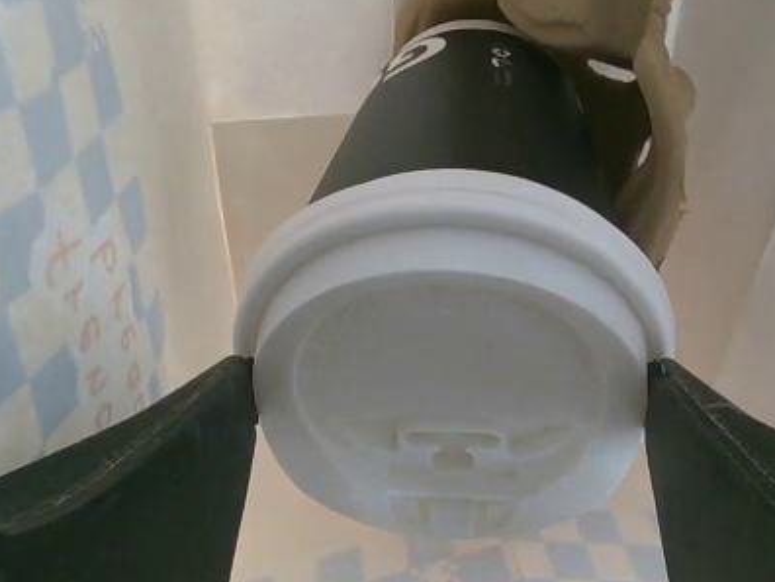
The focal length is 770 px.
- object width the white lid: 3.0 inches
